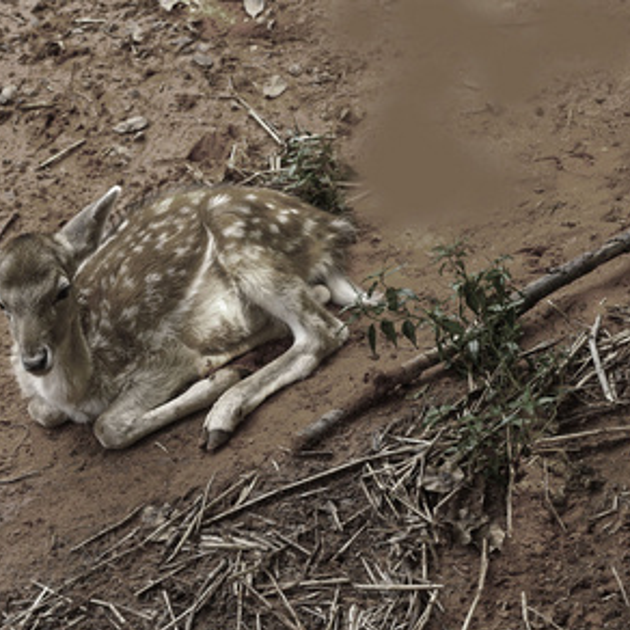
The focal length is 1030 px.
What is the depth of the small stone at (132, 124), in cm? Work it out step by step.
Edge pixels: (112, 130), (148, 120)
Actual size ≈ 27.1 cm
Size in the image = √((148 − 112)² + (130 − 120)²) = 37 px
Depth = focal length × actual size ÷ size in the image = 1030 × 27.1 ÷ 37 = 754.4 cm
